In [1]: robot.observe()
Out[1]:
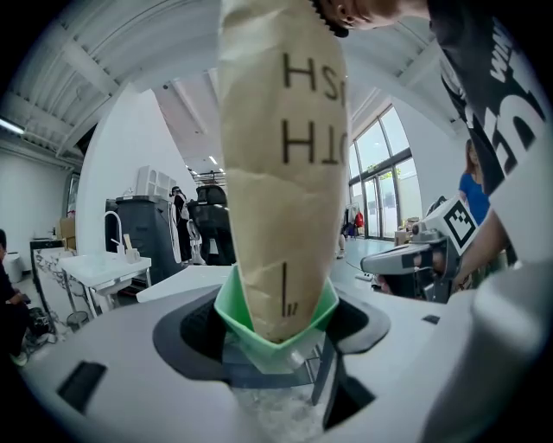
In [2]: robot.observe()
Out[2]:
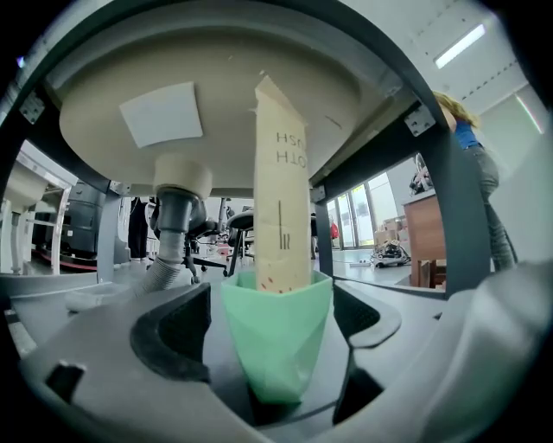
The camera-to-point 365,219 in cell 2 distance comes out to 13.3 ft.
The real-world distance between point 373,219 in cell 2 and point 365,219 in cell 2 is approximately 1.2 ft.
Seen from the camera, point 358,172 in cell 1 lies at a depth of 16.3 ft.
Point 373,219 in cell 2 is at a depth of 12.1 ft.
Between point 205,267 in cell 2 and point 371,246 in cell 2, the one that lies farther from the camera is point 371,246 in cell 2.
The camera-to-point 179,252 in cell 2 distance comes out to 0.5 ft.
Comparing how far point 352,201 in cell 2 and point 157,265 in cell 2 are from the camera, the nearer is point 157,265 in cell 2.
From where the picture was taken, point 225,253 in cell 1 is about 3.9 ft away.
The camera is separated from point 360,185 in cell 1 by 16.2 ft.
